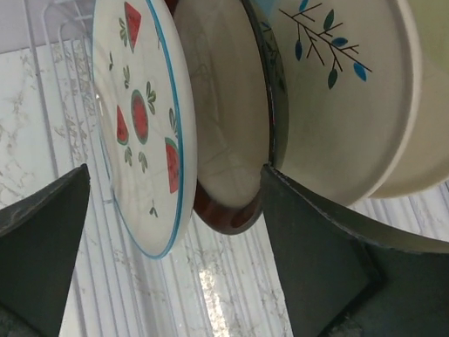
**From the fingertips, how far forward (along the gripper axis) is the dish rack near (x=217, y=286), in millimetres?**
16 mm

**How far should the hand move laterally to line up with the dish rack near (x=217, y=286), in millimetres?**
right: 41 mm

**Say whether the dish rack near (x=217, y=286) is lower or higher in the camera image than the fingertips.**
lower

